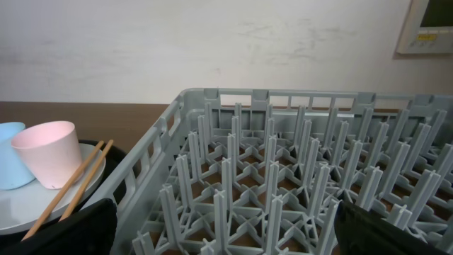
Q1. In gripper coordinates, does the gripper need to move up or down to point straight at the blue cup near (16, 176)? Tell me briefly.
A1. It's down in the gripper's frame.

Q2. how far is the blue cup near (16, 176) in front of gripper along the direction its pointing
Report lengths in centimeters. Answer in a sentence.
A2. The fingertips would draw even with the blue cup near (16, 176) after a forward move of 20.5 centimeters.

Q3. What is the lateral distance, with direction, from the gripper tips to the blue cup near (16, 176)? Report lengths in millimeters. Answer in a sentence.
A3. Measured sideways from the fingers, the position of the blue cup near (16, 176) is 313 millimeters to the left.

